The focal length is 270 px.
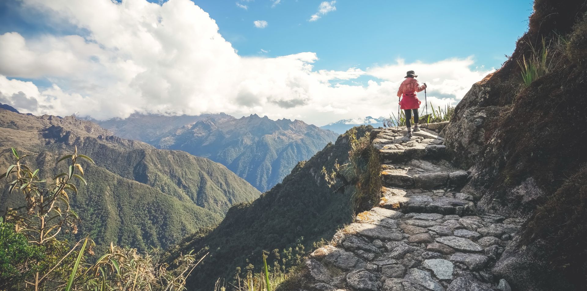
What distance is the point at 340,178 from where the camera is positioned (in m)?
8.74

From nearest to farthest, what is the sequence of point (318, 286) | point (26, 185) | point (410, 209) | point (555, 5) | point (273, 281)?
point (26, 185), point (318, 286), point (273, 281), point (410, 209), point (555, 5)

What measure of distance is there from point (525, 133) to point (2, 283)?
6.39m

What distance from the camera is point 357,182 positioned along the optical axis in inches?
297

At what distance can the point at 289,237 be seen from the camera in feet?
238

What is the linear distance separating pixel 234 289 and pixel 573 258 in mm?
3505

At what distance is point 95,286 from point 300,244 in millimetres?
64061

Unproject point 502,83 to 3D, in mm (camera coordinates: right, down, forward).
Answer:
(5223, -1546, 6863)

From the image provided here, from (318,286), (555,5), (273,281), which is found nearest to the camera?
(318,286)

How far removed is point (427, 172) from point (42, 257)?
641 cm

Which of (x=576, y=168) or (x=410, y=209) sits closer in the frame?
(x=576, y=168)

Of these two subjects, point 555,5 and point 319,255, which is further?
point 555,5

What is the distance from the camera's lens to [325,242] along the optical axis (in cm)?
435

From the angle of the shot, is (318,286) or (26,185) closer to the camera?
(26,185)

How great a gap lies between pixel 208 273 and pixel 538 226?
78905 millimetres

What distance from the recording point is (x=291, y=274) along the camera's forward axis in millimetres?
3387

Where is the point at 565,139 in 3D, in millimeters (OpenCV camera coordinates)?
(3518, -71, 3547)

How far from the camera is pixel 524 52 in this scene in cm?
696

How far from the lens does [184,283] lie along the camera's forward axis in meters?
3.22

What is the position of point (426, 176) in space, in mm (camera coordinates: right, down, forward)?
(2778, 652, 5734)

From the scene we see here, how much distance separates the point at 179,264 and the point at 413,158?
578 centimetres

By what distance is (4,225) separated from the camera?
235 cm

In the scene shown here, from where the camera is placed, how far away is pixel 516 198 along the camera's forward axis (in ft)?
12.9
